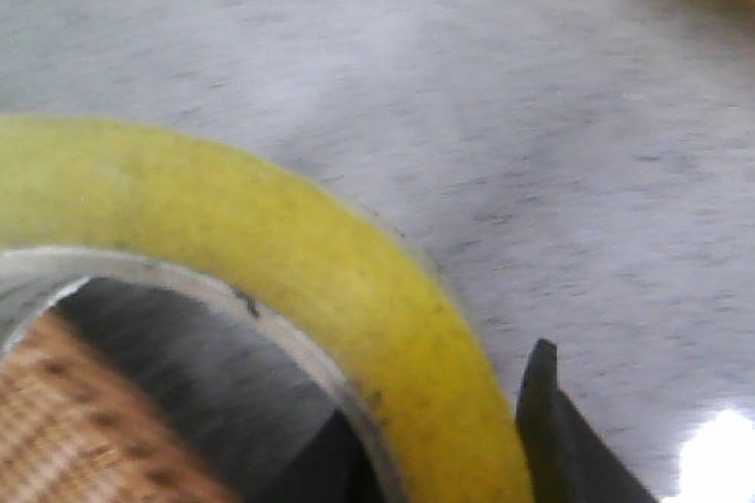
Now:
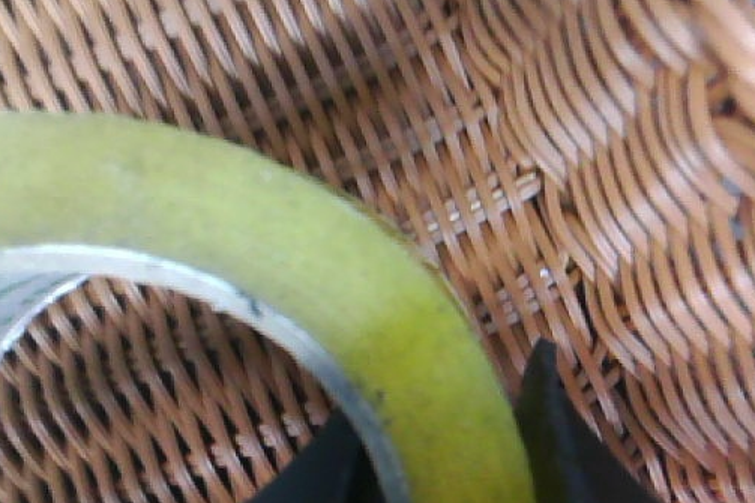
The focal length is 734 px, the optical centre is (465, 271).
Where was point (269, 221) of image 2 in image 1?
moved
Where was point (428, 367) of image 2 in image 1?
moved
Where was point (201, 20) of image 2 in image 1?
out of view
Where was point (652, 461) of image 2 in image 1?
out of view
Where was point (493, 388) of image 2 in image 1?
moved
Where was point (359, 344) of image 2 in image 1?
moved
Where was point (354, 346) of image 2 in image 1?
moved
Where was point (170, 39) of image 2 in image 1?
out of view
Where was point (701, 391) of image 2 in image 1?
out of view
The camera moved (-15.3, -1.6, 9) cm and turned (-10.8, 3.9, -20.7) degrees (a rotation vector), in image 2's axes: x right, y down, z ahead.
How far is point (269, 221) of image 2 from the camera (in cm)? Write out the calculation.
Same point in image 1: it moved, so can't triangulate
Depth by eye ~ 9.2 cm
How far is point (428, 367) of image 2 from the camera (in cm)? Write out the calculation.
Same point in image 1: it moved, so can't triangulate
Depth by eye ~ 9.6 cm
